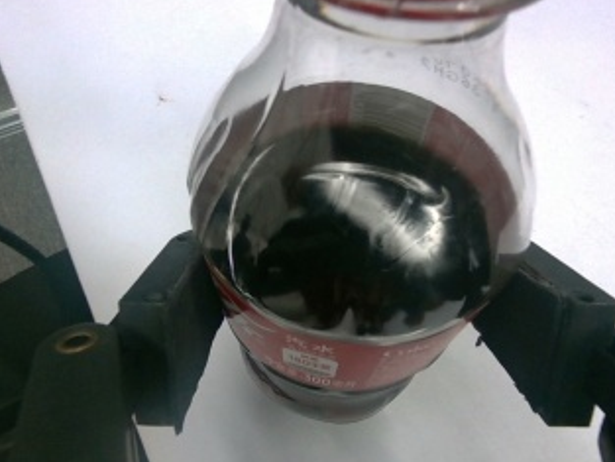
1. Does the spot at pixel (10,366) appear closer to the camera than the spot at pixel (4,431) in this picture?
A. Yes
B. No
B.
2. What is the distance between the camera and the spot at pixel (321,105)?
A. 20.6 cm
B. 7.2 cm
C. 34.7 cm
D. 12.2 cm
B.
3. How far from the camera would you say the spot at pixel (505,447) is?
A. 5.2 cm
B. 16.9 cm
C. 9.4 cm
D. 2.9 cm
B.
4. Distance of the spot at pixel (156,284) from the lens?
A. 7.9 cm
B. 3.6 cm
A.
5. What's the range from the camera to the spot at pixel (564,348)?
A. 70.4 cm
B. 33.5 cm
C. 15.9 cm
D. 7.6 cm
D.
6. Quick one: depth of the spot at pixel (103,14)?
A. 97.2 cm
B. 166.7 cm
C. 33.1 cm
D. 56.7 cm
C.
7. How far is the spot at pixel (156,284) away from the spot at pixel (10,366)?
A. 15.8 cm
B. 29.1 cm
B.
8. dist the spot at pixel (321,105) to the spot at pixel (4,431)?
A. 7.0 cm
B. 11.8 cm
A.
